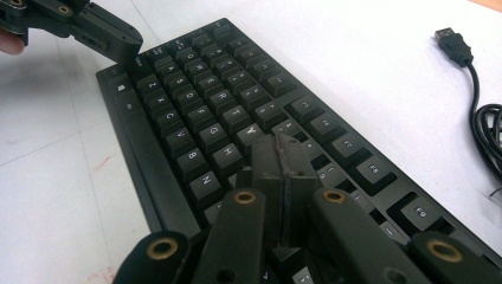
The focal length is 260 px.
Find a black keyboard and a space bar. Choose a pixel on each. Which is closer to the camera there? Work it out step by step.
Black keyboard: pixel (204, 95), depth ≈ 18.2 cm
Space bar: pixel (177, 218), depth ≈ 13.1 cm
Depths: 13.1 < 18.2
Answer: space bar
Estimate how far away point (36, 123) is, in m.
0.20
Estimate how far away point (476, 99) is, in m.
0.18
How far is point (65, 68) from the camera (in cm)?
24.3
